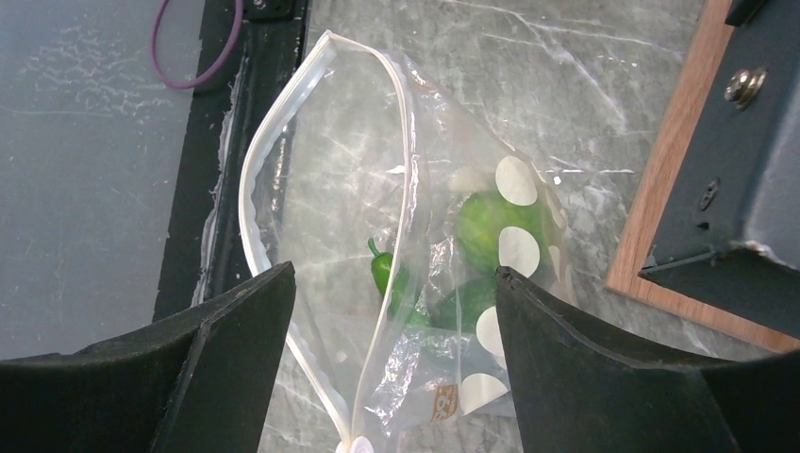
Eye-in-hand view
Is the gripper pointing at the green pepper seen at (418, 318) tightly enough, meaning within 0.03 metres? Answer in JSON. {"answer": false}
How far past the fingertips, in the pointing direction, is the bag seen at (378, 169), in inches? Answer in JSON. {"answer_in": 8.3}
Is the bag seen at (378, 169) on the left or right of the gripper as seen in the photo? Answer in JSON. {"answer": "left"}
